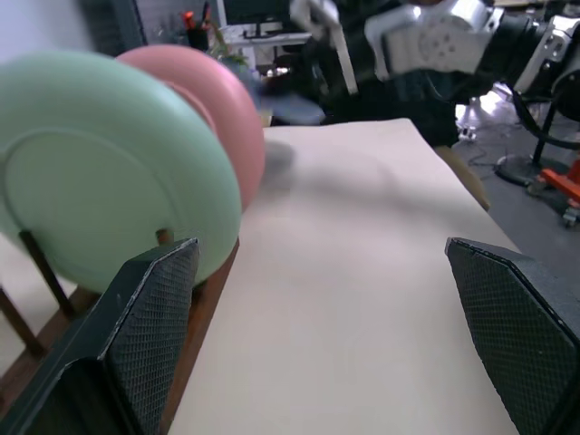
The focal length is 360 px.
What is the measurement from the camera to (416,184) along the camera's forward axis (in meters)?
0.46

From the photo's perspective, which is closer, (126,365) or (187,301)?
(126,365)

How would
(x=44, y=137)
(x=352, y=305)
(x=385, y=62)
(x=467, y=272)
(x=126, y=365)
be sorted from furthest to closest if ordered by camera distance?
1. (x=385, y=62)
2. (x=352, y=305)
3. (x=44, y=137)
4. (x=467, y=272)
5. (x=126, y=365)

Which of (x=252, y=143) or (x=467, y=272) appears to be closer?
(x=467, y=272)

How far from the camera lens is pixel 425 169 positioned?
496 mm

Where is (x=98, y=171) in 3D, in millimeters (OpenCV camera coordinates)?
(-111, -28, 206)

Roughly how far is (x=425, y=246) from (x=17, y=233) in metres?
0.33

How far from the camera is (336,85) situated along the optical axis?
15.44 inches

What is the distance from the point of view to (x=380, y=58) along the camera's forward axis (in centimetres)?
37.4

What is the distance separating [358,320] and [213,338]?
111 mm

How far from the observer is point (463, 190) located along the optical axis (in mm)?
436

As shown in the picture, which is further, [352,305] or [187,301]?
[352,305]

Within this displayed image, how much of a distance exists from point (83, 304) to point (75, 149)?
139 mm

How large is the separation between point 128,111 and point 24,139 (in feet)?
0.22

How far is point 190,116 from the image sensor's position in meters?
0.20

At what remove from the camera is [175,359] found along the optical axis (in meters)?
0.08

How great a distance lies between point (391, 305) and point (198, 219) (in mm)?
165

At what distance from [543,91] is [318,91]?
0.725 feet

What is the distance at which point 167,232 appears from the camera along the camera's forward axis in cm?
22.4

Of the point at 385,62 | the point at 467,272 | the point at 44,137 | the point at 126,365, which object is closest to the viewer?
the point at 126,365

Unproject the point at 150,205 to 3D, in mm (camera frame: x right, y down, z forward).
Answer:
(-84, -9, 215)

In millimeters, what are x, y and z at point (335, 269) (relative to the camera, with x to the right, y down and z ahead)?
(42, 46, 326)

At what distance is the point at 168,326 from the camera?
7.8 centimetres
